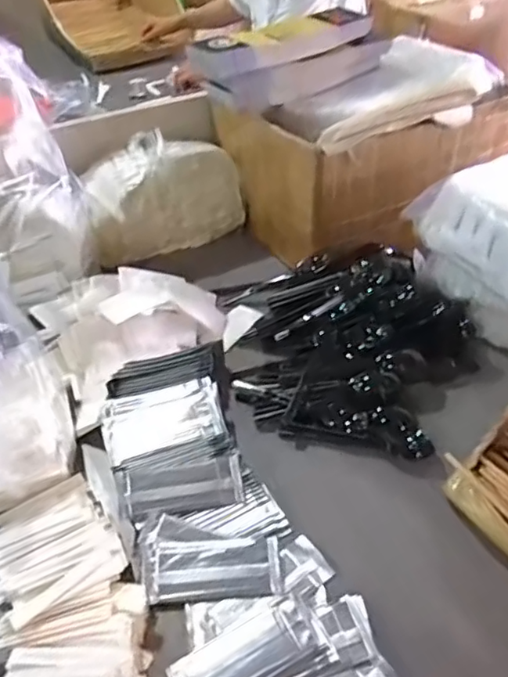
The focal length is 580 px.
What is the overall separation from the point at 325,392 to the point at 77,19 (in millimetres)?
1799

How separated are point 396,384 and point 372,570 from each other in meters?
0.215

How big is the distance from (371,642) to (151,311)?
440mm

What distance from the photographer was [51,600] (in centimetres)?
49.7

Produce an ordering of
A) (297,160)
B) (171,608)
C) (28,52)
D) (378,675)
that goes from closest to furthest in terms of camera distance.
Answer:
(378,675) → (171,608) → (297,160) → (28,52)

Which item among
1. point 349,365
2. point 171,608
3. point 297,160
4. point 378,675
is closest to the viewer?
point 378,675

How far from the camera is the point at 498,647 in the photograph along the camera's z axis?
0.487 metres

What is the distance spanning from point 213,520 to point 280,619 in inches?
4.60

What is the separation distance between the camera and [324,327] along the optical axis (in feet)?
2.405

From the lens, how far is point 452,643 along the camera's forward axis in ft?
1.636

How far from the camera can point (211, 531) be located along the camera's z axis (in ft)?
1.843

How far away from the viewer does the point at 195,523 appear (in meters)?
0.566

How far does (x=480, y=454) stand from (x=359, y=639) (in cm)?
21.1

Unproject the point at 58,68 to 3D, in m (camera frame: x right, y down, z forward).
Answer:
(-0.698, -0.963, 2.045)

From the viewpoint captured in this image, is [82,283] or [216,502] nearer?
[216,502]

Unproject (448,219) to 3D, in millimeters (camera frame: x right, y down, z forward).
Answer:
(239, -147, 710)

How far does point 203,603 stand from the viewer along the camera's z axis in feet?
1.696

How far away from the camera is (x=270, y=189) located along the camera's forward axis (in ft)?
2.805

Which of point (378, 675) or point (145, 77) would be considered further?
point (145, 77)

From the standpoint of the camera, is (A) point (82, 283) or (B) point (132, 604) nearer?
(B) point (132, 604)

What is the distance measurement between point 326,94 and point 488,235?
460 mm

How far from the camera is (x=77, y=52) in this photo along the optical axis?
1.701 metres

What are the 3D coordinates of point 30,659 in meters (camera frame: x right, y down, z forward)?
(-0.180, 0.259, 0.473)
